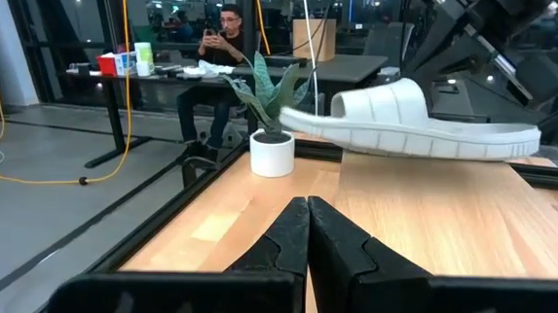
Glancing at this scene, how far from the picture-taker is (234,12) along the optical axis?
8.789 ft

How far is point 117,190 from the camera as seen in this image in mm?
2425

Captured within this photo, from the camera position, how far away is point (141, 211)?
7.081 feet

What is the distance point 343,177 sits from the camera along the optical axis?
349 mm

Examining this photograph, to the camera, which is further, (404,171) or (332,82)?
(332,82)

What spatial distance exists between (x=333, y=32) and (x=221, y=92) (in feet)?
4.773

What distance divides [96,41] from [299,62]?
3.874 m

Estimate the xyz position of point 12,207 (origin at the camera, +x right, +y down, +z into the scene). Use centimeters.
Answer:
(-188.8, 36.2, 219.9)

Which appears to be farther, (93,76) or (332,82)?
(93,76)

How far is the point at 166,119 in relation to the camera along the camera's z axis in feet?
12.984

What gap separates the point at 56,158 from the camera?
2.936m

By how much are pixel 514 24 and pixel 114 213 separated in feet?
7.681

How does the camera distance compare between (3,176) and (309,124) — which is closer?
(309,124)

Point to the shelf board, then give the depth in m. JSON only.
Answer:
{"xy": [431, 207], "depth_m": 0.291}

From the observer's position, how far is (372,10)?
100.8cm

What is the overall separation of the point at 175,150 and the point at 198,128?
0.308m

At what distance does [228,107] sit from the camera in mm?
2668

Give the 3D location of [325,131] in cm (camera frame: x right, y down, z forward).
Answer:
(4.2, -2.2, 28.6)
